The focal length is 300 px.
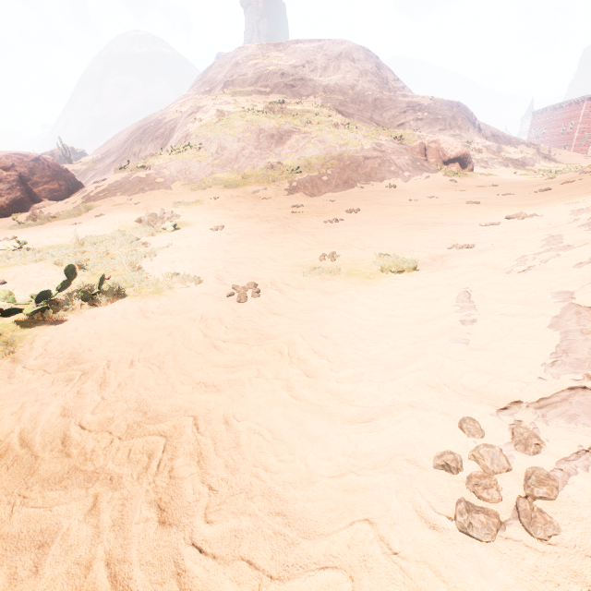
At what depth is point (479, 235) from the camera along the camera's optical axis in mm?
6379

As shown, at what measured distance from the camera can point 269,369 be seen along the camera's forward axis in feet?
9.05

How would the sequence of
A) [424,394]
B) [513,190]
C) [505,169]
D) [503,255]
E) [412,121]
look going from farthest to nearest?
1. [412,121]
2. [505,169]
3. [513,190]
4. [503,255]
5. [424,394]

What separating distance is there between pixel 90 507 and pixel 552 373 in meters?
2.84

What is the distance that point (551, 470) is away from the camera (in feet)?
4.41

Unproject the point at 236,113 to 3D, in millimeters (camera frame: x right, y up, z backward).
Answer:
(-4800, 14928, -24188)

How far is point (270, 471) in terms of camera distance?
1814mm

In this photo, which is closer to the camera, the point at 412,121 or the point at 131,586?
the point at 131,586

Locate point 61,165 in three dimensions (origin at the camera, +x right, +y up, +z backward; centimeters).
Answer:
(-1422, 788, -1795)

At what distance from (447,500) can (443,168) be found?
27474 millimetres

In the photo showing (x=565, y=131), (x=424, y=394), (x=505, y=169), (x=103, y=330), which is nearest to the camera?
(x=424, y=394)

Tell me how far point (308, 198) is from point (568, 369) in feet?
50.9

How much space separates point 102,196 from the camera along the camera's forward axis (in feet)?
51.3

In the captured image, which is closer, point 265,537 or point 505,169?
point 265,537

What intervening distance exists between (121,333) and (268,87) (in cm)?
4817

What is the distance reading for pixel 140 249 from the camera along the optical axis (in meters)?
7.70

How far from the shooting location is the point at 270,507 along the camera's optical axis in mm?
1613

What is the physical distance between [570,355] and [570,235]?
3.44 metres

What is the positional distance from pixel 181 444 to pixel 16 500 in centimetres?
92

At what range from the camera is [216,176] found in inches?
683

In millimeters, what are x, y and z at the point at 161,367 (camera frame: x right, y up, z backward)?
(-1313, -700, -2889)

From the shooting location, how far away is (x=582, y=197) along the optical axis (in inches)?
360

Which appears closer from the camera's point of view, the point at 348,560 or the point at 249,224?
the point at 348,560
